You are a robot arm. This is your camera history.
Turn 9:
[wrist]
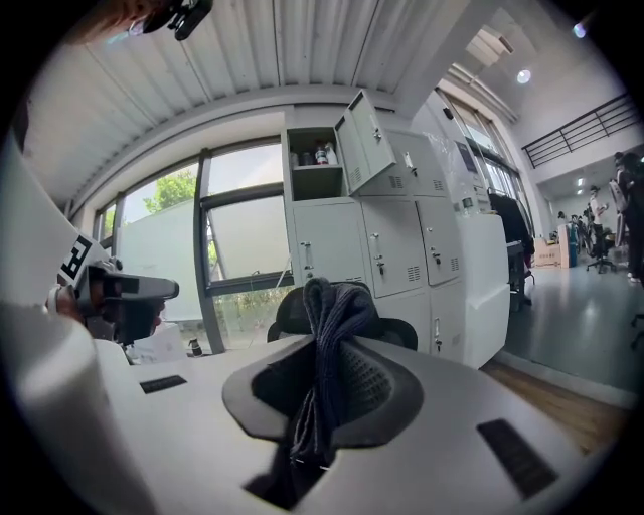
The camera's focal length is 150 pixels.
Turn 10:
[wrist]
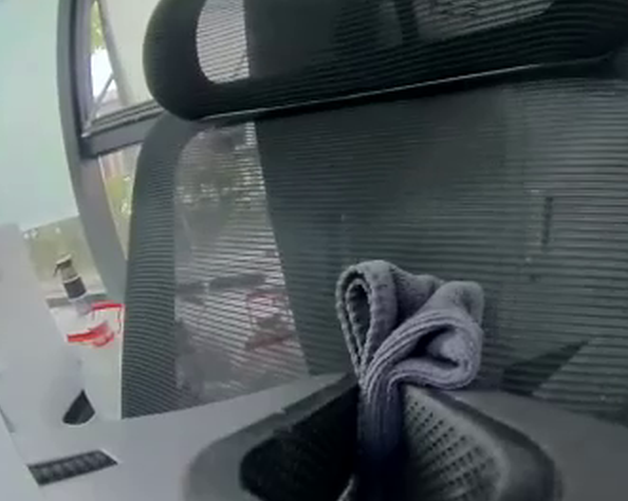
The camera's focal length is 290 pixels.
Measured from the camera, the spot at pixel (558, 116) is 11 cm away.
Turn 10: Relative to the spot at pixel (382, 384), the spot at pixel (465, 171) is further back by 6 cm.
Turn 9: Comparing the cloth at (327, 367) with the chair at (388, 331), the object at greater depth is the chair.
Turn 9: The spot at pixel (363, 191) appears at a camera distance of 66 cm.
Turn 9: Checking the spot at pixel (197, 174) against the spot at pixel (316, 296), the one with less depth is the spot at pixel (316, 296).
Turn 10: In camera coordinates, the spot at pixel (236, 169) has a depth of 25 cm.
